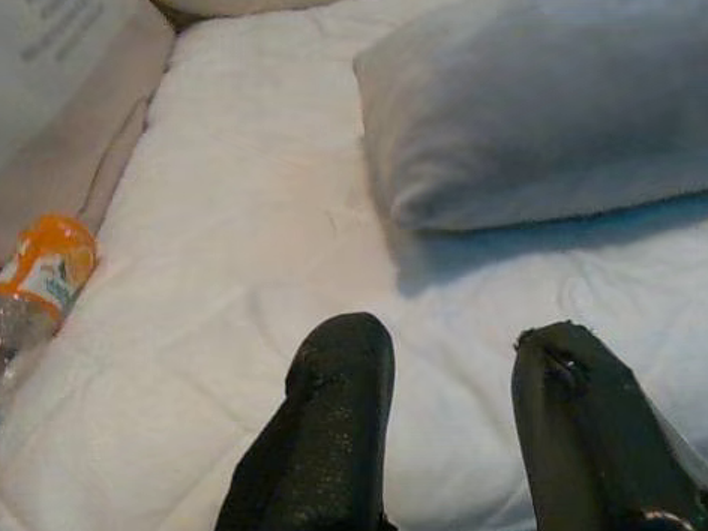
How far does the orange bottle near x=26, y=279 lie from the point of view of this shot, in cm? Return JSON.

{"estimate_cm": 44.5}

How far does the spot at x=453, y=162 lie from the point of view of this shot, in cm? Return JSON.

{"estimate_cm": 38.1}

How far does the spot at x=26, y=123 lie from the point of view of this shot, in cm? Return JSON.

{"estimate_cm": 58.8}

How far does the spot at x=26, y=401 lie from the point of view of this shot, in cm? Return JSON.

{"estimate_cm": 39.3}

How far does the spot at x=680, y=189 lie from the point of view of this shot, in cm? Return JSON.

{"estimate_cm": 39.6}

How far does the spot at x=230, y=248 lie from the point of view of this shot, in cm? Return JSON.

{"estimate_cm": 49.6}

